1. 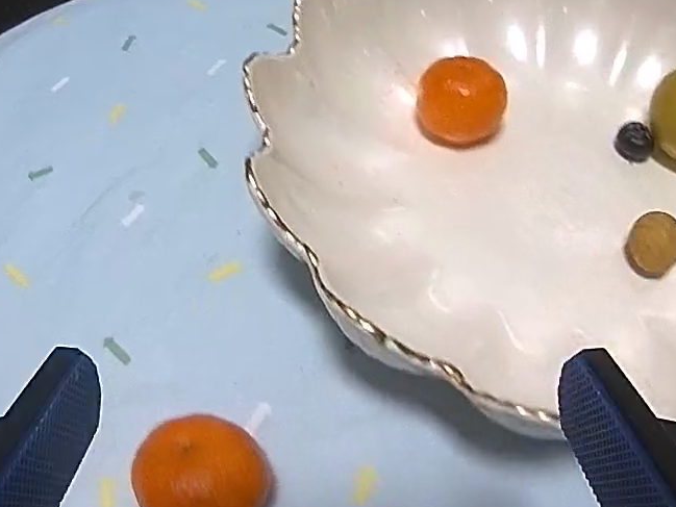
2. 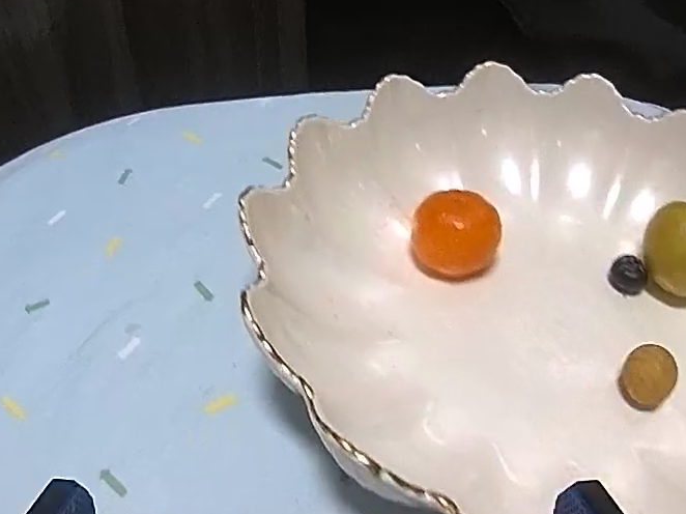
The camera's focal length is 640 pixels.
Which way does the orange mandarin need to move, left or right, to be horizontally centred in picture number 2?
left
